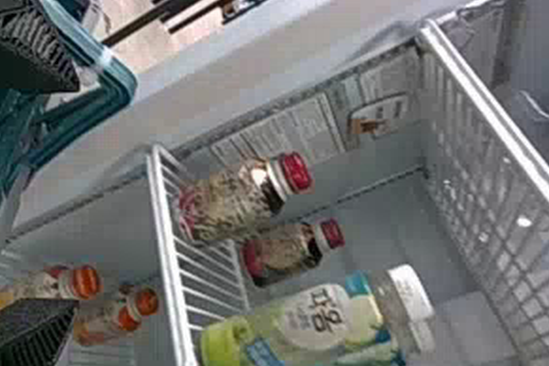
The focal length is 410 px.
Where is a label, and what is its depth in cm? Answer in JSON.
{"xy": [316, 316], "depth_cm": 30.1}
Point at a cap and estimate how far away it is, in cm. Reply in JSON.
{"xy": [412, 295], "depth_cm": 29.0}
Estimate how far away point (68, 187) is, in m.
0.47
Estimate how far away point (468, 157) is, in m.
0.39
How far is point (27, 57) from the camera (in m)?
0.14
